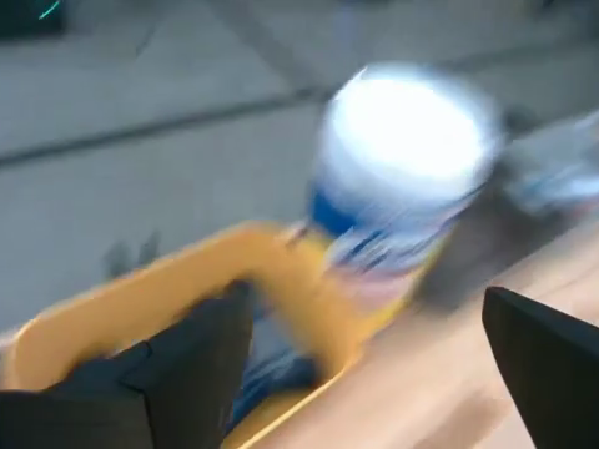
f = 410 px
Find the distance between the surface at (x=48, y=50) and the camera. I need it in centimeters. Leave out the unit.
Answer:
219.6
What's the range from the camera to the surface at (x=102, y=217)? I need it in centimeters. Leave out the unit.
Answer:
151.2
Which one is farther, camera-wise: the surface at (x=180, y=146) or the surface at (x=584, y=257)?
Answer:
surface at (x=180, y=146)
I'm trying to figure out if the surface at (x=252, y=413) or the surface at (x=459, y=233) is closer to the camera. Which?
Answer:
surface at (x=252, y=413)
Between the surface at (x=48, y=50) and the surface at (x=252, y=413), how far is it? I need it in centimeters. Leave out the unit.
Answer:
250.3
